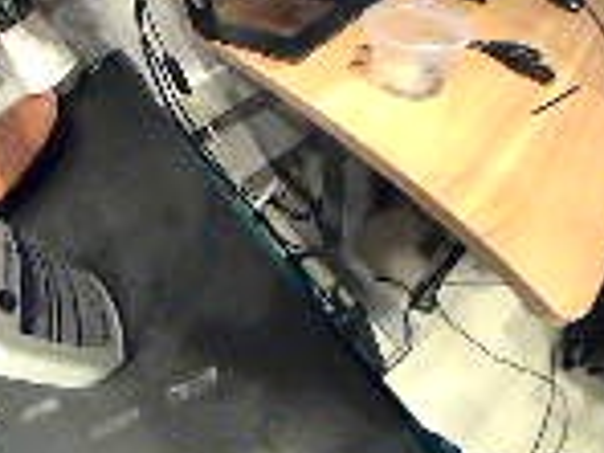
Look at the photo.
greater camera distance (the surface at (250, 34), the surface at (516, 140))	The surface at (250, 34)
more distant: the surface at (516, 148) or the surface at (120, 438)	The surface at (516, 148)
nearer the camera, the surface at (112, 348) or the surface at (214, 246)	The surface at (112, 348)
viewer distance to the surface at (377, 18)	30.2cm
